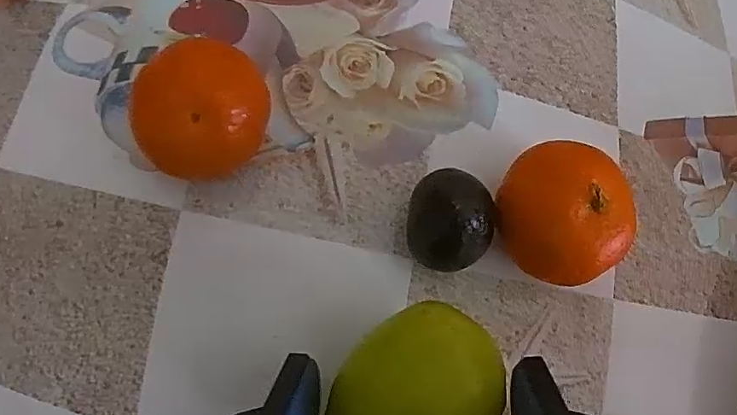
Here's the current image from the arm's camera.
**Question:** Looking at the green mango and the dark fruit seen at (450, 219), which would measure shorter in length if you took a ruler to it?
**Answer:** The dark fruit

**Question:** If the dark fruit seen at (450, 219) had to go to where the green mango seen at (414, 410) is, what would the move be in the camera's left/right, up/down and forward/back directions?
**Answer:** Left by 0.009 m, down by 0.039 m, back by 0.026 m

